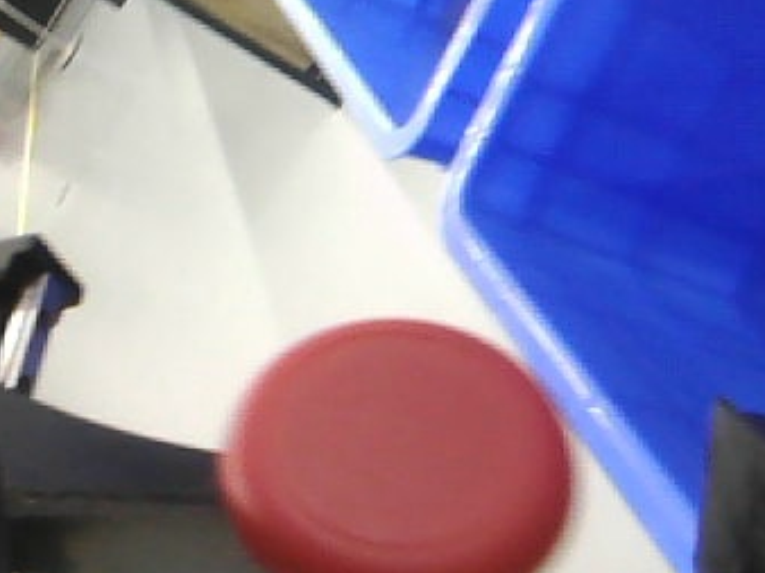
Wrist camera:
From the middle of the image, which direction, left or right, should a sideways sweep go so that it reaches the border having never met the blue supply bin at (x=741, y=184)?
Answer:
left
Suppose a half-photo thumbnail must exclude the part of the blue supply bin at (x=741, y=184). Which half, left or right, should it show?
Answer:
left
